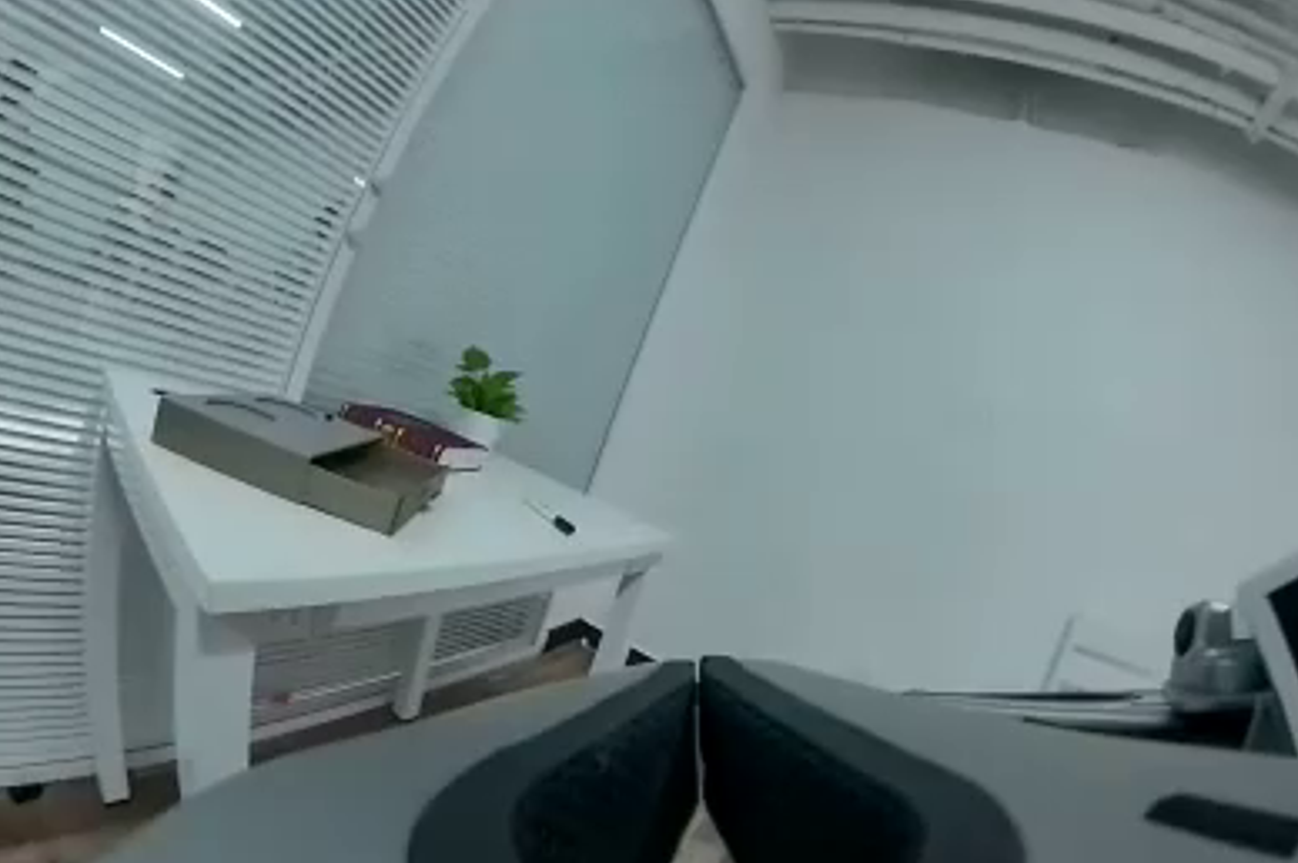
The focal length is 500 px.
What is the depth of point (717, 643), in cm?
169.1
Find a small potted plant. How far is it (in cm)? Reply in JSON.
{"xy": [490, 406], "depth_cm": 100.5}
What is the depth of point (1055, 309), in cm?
158.3
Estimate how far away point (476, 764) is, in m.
0.063
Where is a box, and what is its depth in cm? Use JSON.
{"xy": [296, 453], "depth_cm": 39.9}
